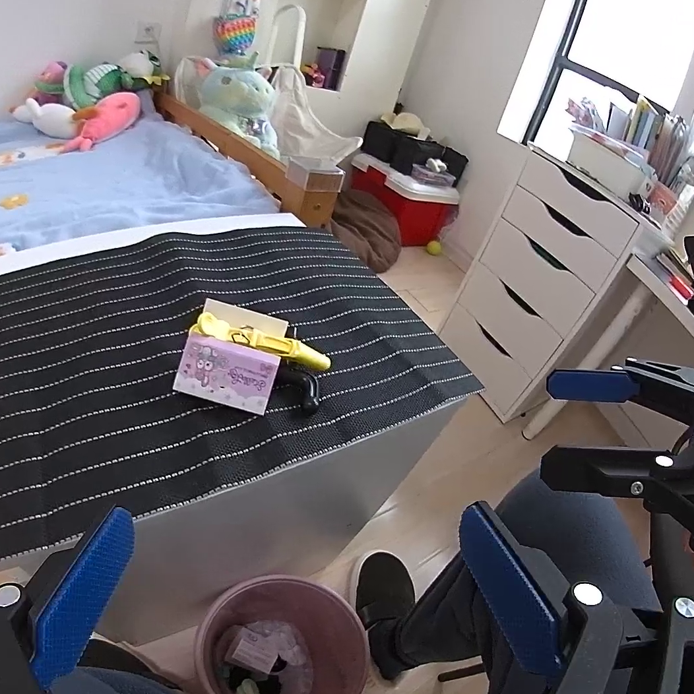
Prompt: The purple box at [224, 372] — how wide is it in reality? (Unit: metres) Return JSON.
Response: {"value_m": 0.041}

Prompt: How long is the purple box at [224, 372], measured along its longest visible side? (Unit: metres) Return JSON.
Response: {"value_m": 0.064}

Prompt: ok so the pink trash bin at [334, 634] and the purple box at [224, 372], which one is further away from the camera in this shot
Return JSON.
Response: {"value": "pink trash bin"}

